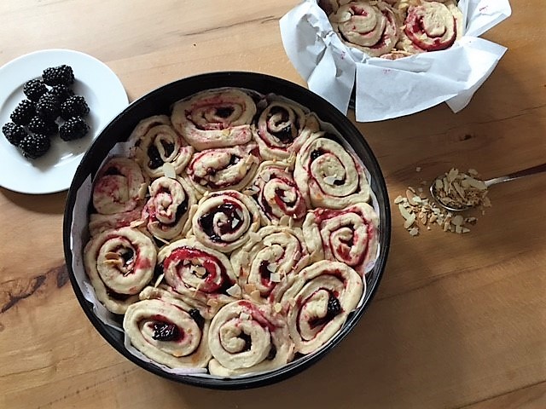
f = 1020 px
<question>Whats the length of the jam swirl roll at (321,302)
[metres] A rough figure will do. Number only.</question>
<answer>0.08</answer>
<question>Looking at the black baking tin at (163,107), how wide is it in metres? A rough figure will do. Number only.</question>
<answer>0.28</answer>
<question>What's the depth of the jam swirl roll at (321,302) in this frame in metres? A rough figure will do. Number only.</question>
<answer>0.85</answer>
